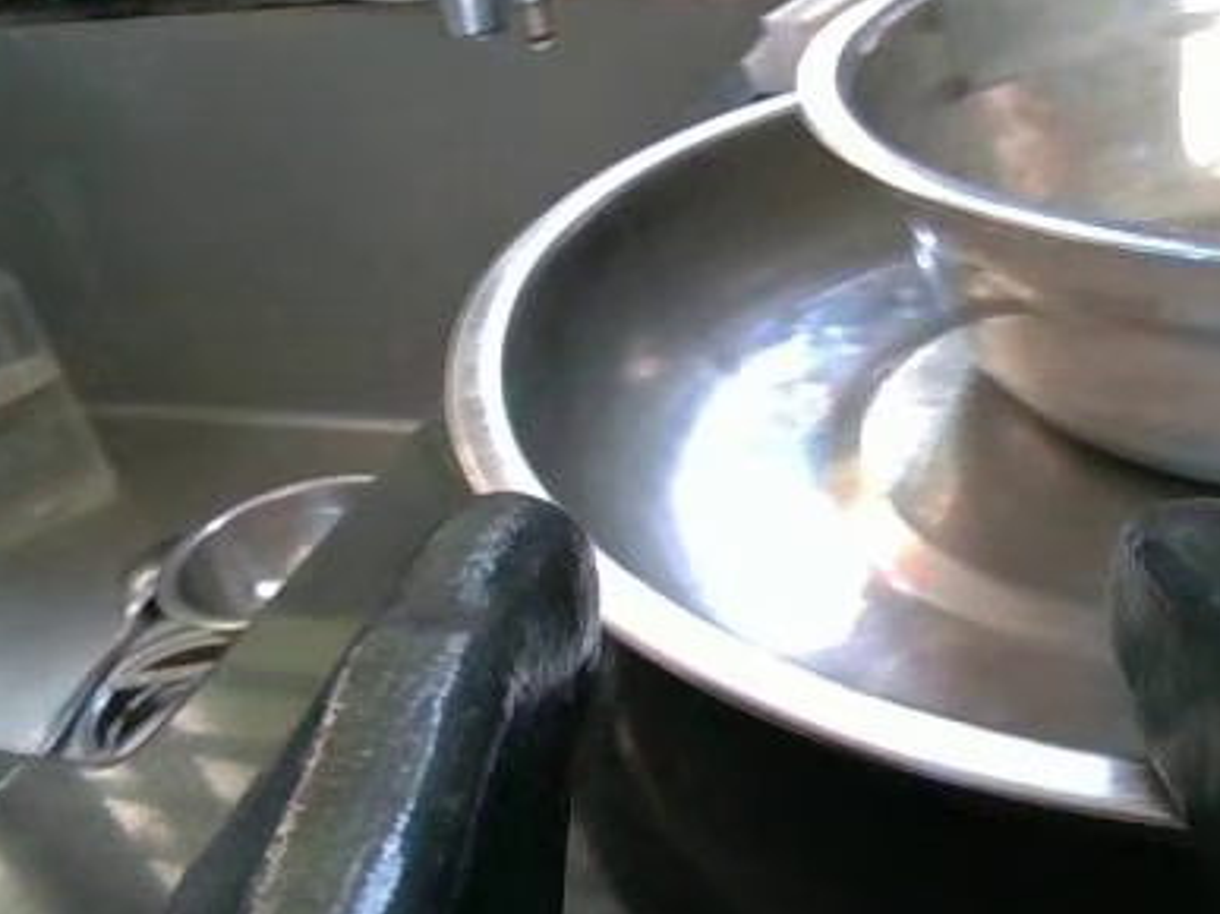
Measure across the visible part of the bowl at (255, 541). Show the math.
Physical size ≈ 8.6 cm
Edges: (177, 620), (317, 479)
Size in the image = √((317 - 177)² + (620 - 479)²) = 199 px
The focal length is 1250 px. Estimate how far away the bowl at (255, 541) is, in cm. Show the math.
Depth = focal length × physical size / size in the image = 1250 × 8.6 / 199 = 54.0 cm
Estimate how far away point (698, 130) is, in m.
0.217
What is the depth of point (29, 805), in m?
0.149
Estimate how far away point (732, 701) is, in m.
0.111
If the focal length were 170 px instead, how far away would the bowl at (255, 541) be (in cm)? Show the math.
Depth = focal length × physical size / size in the image = 170 × 8.6 / 199 = 7.3 cm
